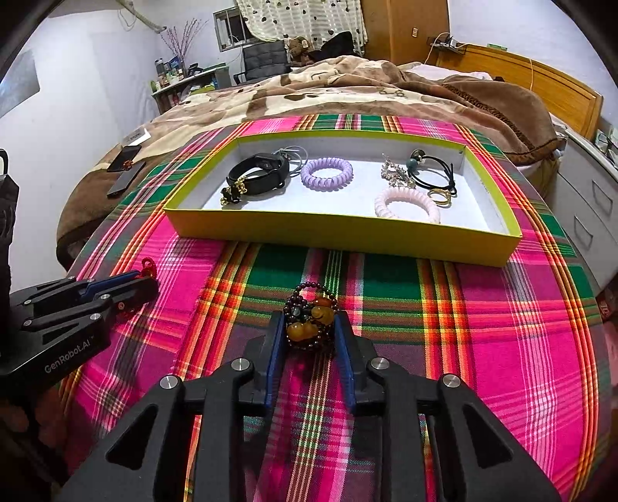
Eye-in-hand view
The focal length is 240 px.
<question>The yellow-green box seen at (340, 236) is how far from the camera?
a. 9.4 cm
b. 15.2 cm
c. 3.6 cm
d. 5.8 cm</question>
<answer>b</answer>
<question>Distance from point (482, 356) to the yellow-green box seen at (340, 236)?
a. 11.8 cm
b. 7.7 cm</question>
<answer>a</answer>
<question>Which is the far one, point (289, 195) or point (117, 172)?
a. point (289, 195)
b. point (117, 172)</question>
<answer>b</answer>
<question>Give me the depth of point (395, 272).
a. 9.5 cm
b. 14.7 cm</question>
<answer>b</answer>
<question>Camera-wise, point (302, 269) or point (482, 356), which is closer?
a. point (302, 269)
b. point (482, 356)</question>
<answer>b</answer>
